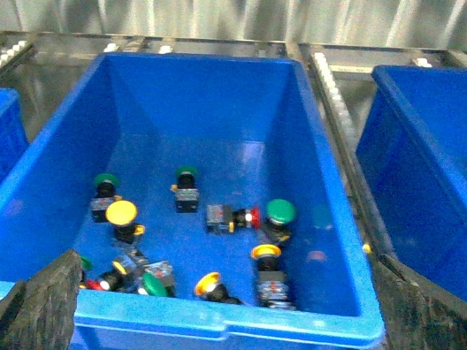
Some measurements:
lateral correction for the green-capped button at (281, 211) = Right.
the yellow cap at (122, 211) from gripper fingertips = 40.5 centimetres.
